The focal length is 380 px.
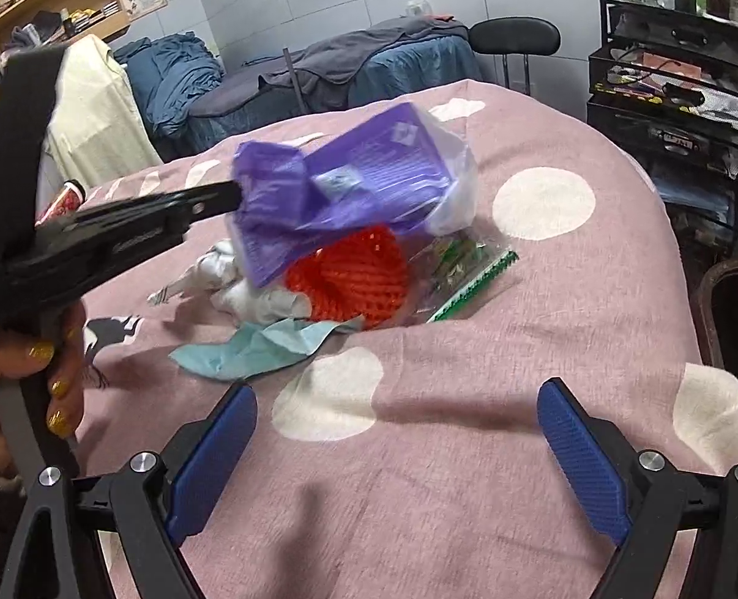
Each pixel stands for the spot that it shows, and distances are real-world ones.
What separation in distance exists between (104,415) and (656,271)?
350 mm

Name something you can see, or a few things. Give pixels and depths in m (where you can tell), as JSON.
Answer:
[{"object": "clear green-printed wrapper", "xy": [464, 268]}, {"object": "teal tissue", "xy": [262, 347], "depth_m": 0.204}, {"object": "orange foam net", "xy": [354, 280]}]

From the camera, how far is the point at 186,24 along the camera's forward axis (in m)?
2.091

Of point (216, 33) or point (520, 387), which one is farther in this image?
point (216, 33)

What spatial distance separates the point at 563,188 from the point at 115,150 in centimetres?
170.6

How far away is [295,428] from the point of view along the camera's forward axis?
17.6 centimetres

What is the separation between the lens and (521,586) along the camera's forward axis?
0.275 feet

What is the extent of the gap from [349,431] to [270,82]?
3.389 ft

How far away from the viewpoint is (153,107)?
163.3 cm

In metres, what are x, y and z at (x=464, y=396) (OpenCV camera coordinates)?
(0.036, 0.038, 0.137)

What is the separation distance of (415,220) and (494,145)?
0.434 feet

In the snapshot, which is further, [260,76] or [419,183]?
[260,76]

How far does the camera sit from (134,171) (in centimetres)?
134.3

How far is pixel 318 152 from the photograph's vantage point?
8.04 inches

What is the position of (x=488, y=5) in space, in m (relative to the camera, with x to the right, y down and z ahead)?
(0.395, -1.024, 0.965)

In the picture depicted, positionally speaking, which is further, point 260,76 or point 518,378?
point 260,76

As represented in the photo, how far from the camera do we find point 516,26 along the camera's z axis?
880 millimetres

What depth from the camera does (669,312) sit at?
144mm
